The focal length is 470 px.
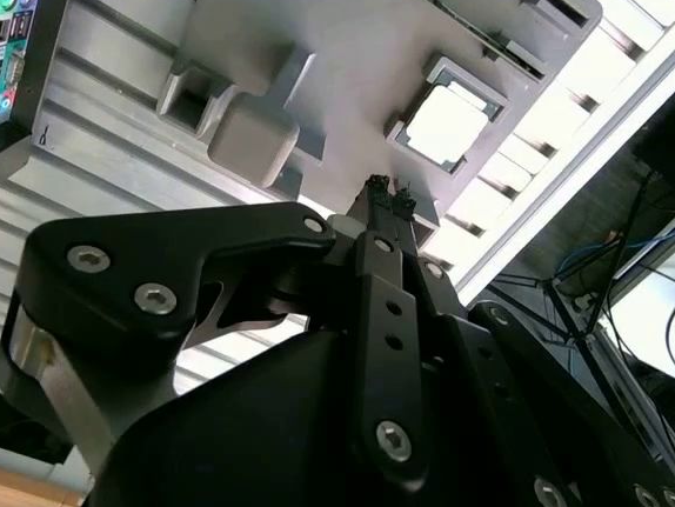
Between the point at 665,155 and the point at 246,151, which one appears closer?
the point at 246,151

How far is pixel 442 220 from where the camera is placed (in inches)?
14.54

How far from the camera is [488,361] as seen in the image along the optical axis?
0.298 ft

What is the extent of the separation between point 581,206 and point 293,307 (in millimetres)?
1399

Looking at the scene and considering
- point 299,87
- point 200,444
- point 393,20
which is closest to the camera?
point 200,444

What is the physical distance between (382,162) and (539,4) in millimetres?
136

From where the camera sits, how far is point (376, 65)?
29.8cm

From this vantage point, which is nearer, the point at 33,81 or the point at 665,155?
the point at 33,81

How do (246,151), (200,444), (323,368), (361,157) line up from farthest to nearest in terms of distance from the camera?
(361,157) > (246,151) > (323,368) > (200,444)

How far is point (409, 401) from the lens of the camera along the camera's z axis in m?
0.073

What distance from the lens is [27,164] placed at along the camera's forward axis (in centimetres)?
34.8

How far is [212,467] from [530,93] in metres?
0.314

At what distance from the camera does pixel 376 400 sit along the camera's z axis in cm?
7.0

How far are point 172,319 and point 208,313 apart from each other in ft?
0.098

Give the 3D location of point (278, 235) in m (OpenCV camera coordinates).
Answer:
(-0.013, -0.004, 0.105)

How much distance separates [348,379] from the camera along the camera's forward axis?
76 millimetres

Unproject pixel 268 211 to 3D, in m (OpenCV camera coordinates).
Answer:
(-0.016, -0.010, 0.112)

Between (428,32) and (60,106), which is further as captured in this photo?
(60,106)

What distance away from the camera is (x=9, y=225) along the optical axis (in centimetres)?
37.7

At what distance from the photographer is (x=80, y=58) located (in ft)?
1.005

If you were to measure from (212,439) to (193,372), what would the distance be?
437 millimetres

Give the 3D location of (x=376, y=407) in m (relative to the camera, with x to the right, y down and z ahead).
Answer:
(0.006, 0.022, 0.068)

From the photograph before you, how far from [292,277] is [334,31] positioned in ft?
0.744
